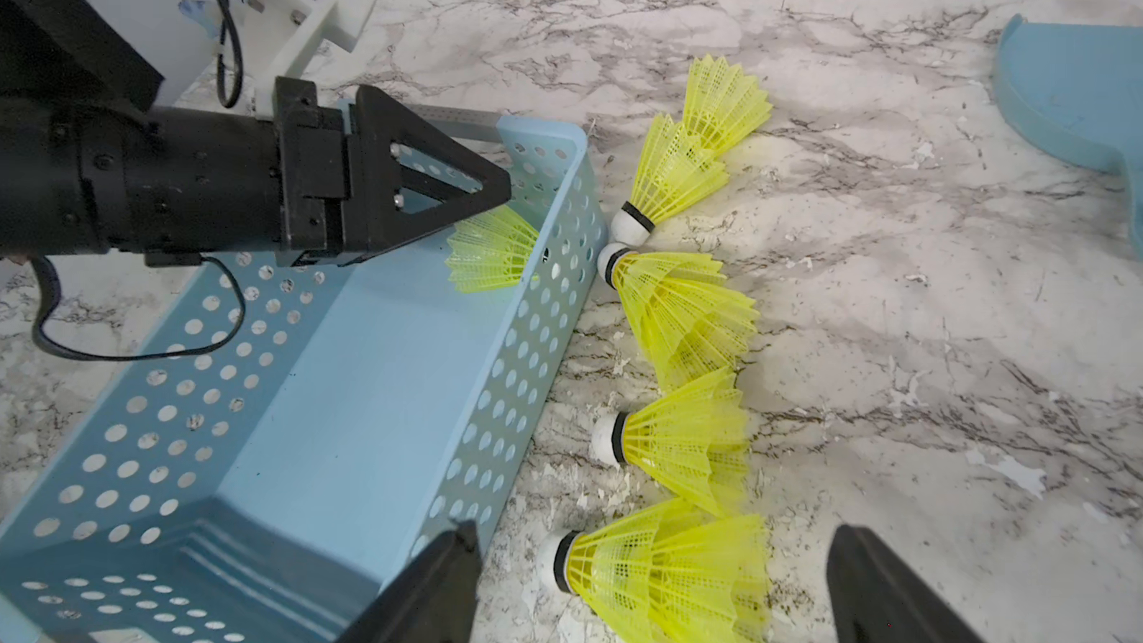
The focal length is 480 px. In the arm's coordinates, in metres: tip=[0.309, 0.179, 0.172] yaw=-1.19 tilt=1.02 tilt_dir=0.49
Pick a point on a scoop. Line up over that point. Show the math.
Scoop: pixel (1141, 82)
Going straight down, the gripper lands at: (695, 582)
Error right in the image: about 0.293 m
Error up in the image: about 0.260 m
Image right, in the arm's axes = (cos(yaw), sin(yaw)) = (cos(-1.19), sin(-1.19)) = (0.372, -0.928)
Image up, in the arm's axes = (-sin(yaw), cos(yaw)) = (0.928, 0.372)
Move = error right * image right + error up * image up = 0.293 * (0.372, -0.928) + 0.260 * (0.928, 0.372) = (0.350, -0.175) m
Goal = tip + move = (0.309, 0.179) + (0.350, -0.175) = (0.659, 0.004) m
Length of the move = sqrt(0.350^2 + (-0.175)^2) = 0.391 m
Lined up to begin with (within 0.02 m)? 0.391 >= 0.02, so no
